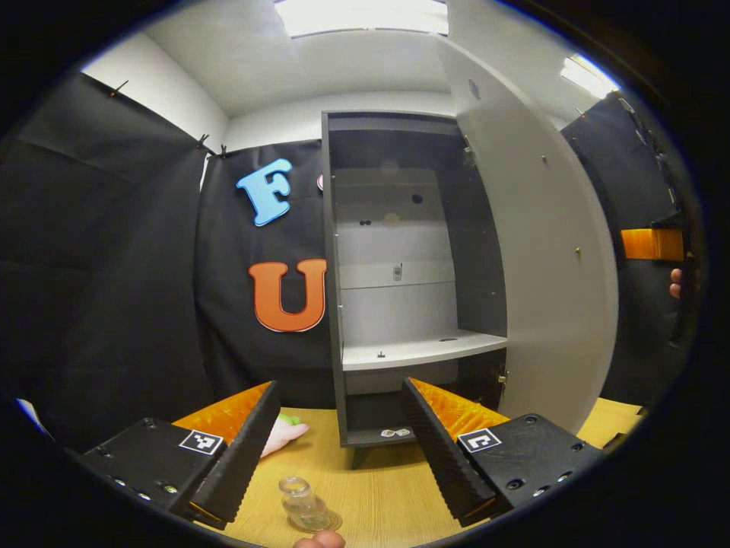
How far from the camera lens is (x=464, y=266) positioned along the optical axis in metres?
0.661

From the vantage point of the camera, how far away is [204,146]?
863 mm

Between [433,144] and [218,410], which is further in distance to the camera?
[433,144]

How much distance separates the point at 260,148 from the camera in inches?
39.18

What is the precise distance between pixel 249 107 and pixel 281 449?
98.25 inches

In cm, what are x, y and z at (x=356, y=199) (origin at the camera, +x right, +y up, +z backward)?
(-2.5, 27.3, -74.7)

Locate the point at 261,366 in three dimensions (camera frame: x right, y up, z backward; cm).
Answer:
(-39.5, -41.1, -82.4)

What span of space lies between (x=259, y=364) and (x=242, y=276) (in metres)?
0.406

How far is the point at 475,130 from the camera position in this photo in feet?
1.499

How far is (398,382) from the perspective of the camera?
0.680 metres

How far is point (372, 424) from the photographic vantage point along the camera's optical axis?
473mm

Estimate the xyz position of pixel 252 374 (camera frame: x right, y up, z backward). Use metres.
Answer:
(-0.439, -0.456, -0.820)

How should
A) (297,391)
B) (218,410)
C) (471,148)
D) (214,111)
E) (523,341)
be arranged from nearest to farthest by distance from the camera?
(218,410) → (523,341) → (471,148) → (297,391) → (214,111)

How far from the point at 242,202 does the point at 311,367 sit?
0.846 m

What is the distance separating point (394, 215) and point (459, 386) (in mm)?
645

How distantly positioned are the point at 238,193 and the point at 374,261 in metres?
0.751

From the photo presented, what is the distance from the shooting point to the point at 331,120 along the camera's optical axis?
0.491 metres

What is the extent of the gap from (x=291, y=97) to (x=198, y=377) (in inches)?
89.71

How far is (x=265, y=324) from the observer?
0.851 meters

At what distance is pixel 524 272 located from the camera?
0.402m

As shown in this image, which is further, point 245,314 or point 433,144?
point 245,314

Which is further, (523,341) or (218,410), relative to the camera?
(523,341)

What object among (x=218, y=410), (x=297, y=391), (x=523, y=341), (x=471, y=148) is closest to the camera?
(x=218, y=410)
